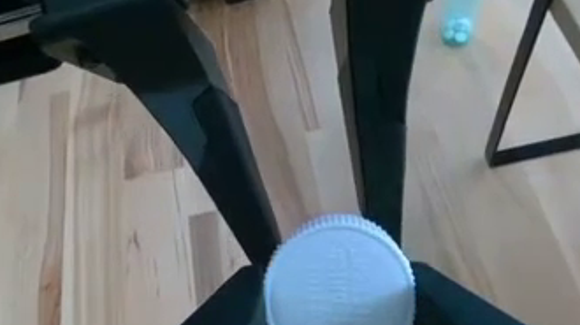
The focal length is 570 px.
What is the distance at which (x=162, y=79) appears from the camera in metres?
0.133

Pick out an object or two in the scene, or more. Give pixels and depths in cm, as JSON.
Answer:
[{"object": "ribbed matt white plastic cap", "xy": [340, 296], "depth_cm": 9.4}]

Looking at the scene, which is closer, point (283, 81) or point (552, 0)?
point (552, 0)

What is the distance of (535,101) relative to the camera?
395mm

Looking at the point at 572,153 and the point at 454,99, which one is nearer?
the point at 572,153

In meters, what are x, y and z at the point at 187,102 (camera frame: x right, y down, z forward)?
(-0.024, -0.014, 0.136)

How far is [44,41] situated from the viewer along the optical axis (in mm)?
124

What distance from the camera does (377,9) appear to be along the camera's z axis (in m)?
0.132

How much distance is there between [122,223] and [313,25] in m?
0.215

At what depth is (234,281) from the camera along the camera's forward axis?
0.095 metres

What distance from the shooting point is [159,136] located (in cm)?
41.8

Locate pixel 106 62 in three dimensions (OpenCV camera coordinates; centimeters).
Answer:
(-4.1, -2.2, 12.8)

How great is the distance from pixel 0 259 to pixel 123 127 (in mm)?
126

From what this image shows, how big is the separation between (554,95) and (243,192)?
0.322 m

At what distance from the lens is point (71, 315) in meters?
0.350

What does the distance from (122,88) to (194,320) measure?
1.298ft

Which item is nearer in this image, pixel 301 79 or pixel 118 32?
pixel 118 32

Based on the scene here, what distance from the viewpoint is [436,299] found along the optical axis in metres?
0.087
